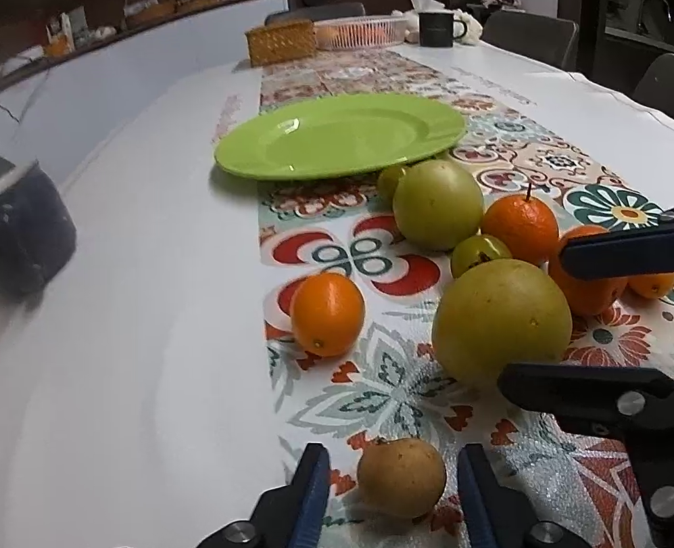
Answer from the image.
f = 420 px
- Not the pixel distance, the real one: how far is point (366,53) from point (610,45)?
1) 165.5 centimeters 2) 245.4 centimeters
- 1
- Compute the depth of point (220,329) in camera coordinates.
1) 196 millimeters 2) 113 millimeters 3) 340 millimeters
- 1
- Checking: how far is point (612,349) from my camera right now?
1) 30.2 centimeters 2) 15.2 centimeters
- 2
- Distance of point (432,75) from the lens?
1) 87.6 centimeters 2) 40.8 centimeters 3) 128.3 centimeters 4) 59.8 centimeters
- 4
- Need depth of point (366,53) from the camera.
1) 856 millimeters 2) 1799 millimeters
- 1
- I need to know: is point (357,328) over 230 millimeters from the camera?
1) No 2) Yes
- 1
